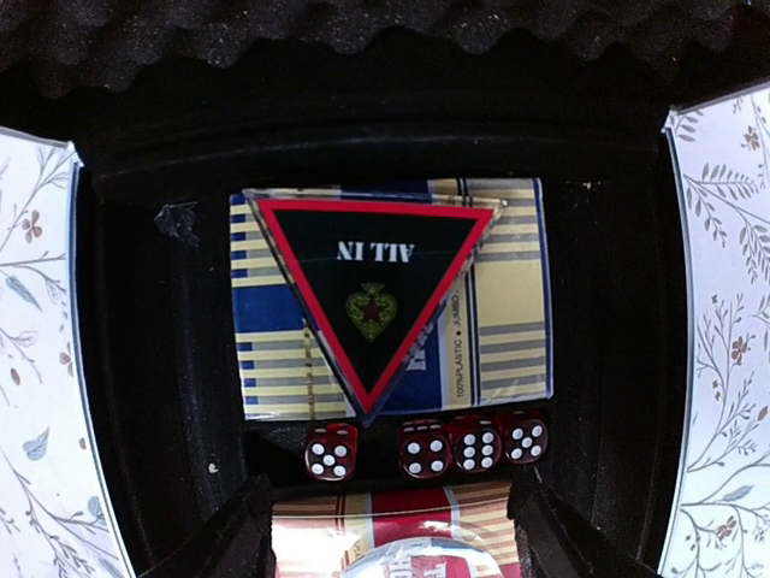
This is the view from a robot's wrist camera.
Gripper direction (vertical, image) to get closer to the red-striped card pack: down.
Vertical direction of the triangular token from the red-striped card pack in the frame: up
